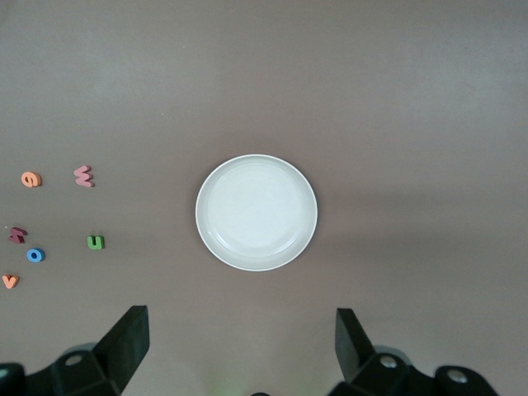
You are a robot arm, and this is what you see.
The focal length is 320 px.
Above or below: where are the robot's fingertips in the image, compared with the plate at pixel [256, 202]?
below
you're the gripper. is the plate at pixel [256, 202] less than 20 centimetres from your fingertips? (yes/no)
no
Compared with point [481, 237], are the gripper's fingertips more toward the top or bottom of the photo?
bottom
